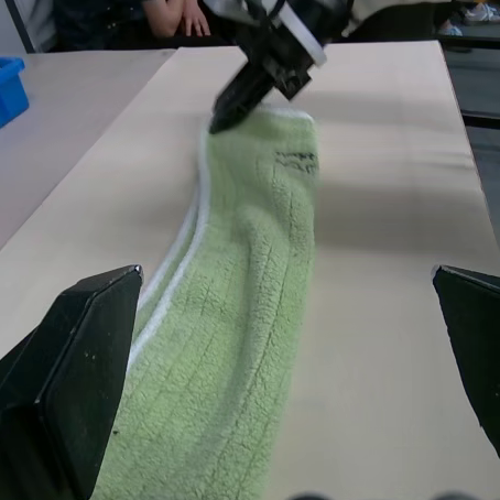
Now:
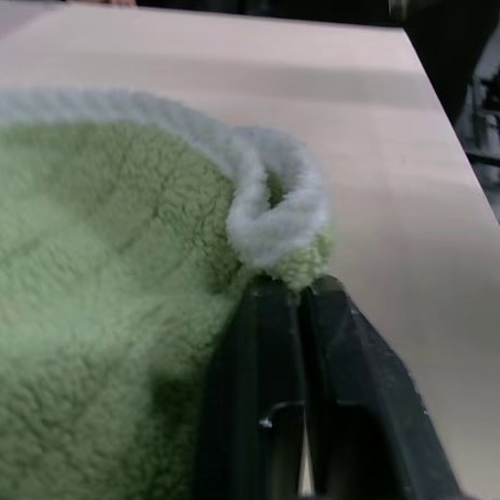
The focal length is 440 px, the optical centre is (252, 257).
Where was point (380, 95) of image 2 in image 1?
[417, 96]
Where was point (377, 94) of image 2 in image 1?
[414, 95]
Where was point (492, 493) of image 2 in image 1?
hidden
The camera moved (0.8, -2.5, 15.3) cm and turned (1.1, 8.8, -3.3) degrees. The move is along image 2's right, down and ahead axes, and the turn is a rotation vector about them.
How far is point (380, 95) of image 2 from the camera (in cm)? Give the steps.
Same point in image 1: (417, 96)
Lens distortion: small
With the camera's turn undone = (417, 96) rotated by (-1.1, -8.8, 3.3) degrees = (351, 120)
Shift in x = 351 − 380 = -29 px
Pixels from centre = 351 − 252 = 99 px
Depth = (focal length × move right − pixels from centre × move ahead) / shift = (440 × 0.8 − 99 × 15.3) / (-29) = (352 − 1514.7) / (-29) = -1162.7 / (-29) = 40.1 cm
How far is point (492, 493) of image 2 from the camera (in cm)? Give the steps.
Same point in image 1: hidden, so can't triangulate
Depth by eye ≈ 14.3 cm
